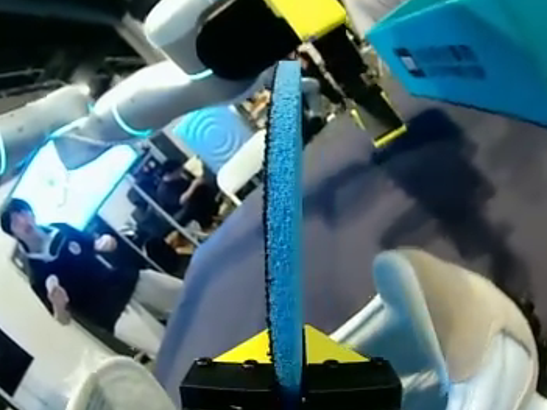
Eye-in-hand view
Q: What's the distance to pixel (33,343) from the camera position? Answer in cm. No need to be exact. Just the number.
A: 204
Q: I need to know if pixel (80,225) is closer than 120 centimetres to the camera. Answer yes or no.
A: No
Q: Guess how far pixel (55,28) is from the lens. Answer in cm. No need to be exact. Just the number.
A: 403
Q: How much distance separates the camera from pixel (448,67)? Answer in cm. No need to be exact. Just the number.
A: 33
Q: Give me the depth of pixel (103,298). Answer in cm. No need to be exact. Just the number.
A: 154
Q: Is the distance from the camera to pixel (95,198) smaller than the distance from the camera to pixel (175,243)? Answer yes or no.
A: Yes
